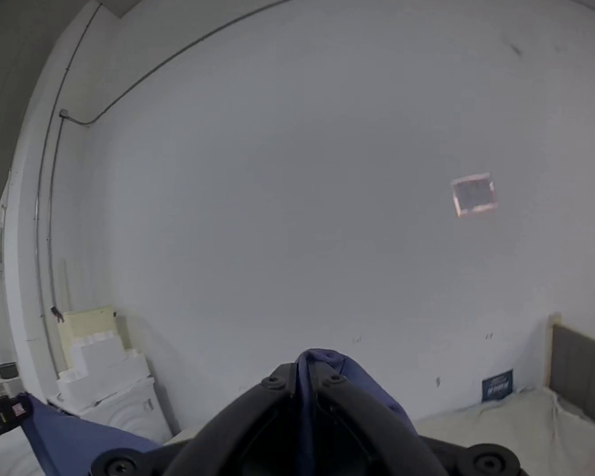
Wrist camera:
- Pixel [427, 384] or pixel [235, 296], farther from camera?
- It's pixel [235, 296].
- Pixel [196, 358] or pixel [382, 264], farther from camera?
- It's pixel [196, 358].
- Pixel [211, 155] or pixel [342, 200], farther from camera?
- It's pixel [211, 155].
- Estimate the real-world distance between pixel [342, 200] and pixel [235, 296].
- It's about 69.9 cm.
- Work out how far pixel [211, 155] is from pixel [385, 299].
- roughly 118.6 cm
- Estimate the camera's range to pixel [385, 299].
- Depth: 103.4 cm.
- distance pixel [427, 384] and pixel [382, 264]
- Somewhere around 61.3 cm.
